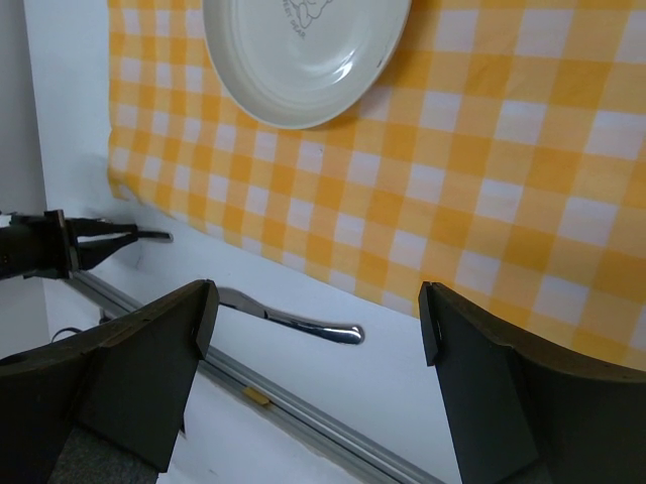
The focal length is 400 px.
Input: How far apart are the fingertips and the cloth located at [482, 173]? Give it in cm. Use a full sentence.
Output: From the fingertips, the distance to the cloth located at [482, 173] comes to 16.8 cm.
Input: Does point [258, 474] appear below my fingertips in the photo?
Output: Yes.
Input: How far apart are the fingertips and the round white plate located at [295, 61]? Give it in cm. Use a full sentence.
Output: From the fingertips, the distance to the round white plate located at [295, 61] comes to 24.4 cm.
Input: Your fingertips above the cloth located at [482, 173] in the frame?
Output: No.
